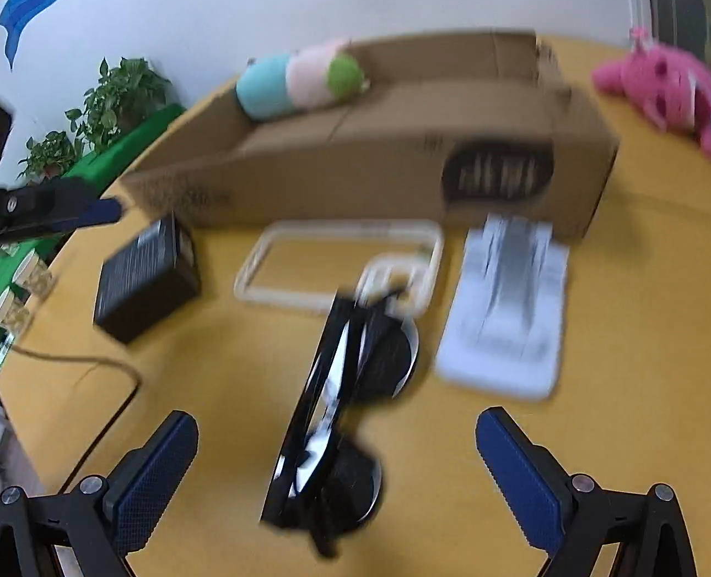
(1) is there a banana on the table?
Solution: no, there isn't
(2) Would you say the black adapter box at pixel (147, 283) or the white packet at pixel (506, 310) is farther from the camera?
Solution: The black adapter box.
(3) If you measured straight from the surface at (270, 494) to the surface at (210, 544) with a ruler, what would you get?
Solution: 6.1 cm.
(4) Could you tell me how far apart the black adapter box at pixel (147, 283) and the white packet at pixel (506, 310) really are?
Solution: 24.3 cm.
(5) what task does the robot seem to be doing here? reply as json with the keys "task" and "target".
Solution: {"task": "probably reaching to pick something up from the table", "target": "likely the dark sunglasses between the grippers"}
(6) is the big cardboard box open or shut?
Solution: the cardboard box is open at the top.
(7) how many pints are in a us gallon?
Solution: there are 8 us pints in a us gallon.
